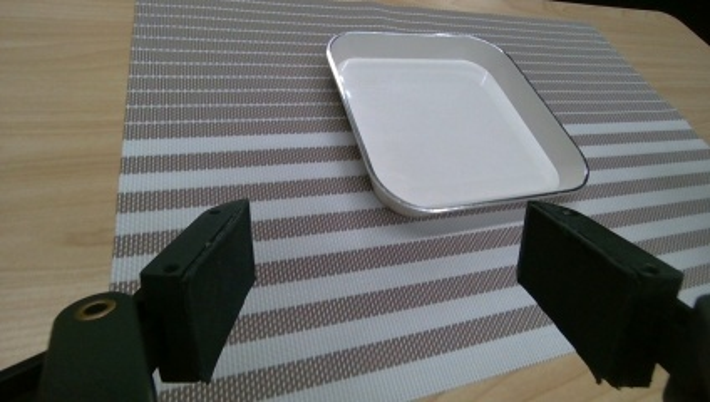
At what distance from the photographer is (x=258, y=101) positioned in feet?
0.737

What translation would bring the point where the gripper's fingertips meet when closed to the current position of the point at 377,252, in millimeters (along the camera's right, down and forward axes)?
(2, 19, 73)

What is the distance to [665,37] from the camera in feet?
1.395

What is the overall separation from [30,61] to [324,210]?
0.607 ft

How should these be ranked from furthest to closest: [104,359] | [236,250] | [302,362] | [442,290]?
[442,290] → [302,362] → [236,250] → [104,359]

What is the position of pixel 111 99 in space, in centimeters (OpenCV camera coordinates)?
(-13.6, -5.7, 20.0)

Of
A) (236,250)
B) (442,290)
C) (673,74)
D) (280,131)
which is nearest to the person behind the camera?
(236,250)

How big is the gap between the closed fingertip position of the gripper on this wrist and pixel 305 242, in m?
0.077

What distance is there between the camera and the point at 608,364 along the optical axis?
2.67 inches

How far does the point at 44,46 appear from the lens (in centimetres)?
21.0

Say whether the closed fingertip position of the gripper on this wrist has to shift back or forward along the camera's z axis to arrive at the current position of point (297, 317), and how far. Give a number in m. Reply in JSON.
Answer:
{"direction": "forward", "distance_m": 0.047}

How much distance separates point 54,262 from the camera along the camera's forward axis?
0.492 ft

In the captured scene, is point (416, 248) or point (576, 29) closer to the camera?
point (416, 248)

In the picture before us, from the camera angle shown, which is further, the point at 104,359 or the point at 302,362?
the point at 302,362

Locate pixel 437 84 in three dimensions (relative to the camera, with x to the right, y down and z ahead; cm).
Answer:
(6.2, -8.8, 27.4)

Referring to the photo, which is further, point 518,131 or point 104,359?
point 518,131

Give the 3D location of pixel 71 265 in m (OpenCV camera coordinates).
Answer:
(-0.119, 0.027, 0.151)

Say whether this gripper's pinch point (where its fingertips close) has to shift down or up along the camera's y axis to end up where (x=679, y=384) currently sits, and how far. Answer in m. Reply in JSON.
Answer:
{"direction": "down", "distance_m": 0.023}

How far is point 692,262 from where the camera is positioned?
0.234 m

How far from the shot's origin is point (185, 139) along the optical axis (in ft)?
0.646

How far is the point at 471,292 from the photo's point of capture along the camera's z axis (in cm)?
18.6

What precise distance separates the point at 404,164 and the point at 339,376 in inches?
4.91

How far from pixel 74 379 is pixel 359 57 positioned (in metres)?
0.259

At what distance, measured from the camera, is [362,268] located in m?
0.180

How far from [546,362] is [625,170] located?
0.582ft

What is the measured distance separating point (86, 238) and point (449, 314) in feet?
0.556

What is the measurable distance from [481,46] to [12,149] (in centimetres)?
30.6
